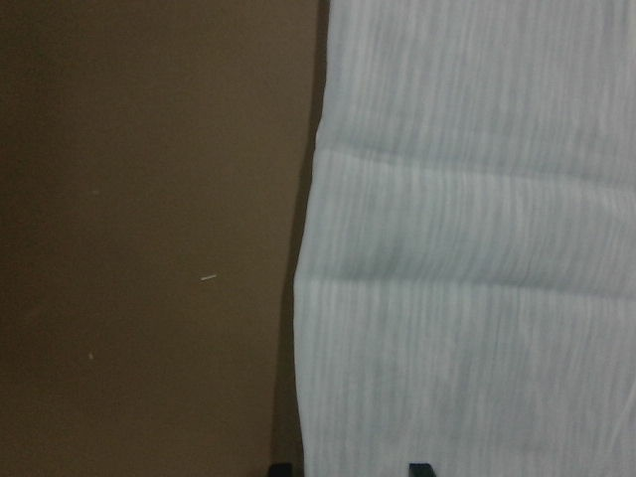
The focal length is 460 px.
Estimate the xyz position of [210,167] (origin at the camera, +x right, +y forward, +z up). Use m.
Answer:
(-0.036, 0.153, 0.024)

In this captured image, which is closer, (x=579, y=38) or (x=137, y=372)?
(x=137, y=372)

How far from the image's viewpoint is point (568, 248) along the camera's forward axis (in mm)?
171

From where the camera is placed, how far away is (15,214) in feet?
0.47

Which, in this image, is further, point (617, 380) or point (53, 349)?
point (617, 380)

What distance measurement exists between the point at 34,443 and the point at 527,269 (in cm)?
17.6

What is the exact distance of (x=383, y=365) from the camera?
0.520 ft

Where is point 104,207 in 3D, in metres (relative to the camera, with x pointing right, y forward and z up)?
(-0.068, 0.148, 0.011)

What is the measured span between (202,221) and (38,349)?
0.212 feet

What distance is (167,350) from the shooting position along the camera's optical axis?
0.495 feet

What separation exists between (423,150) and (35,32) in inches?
5.21

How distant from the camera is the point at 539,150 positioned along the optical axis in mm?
170

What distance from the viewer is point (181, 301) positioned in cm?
15.2

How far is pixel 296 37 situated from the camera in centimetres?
15.8

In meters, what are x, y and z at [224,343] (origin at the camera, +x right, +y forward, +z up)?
(-0.031, 0.154, -0.034)

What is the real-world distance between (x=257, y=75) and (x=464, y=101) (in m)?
0.07

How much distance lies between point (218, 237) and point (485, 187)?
0.10 meters

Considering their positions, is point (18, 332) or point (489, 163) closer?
point (18, 332)

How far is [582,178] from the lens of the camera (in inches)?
6.79

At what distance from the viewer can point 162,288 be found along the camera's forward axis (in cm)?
15.1
